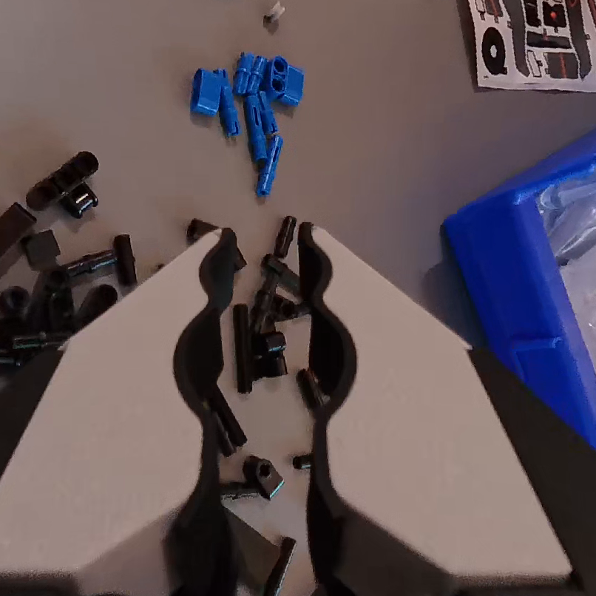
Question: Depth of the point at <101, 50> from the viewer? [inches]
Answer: Roughly 7.5 inches

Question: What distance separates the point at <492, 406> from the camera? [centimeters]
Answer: Roughly 8.6 centimeters

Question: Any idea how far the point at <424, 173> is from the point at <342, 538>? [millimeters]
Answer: Roughly 233 millimeters

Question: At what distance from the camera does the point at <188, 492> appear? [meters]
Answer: Roughly 0.071 meters

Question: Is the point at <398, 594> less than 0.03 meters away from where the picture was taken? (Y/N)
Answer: N

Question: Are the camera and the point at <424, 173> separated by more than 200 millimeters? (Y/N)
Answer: Y

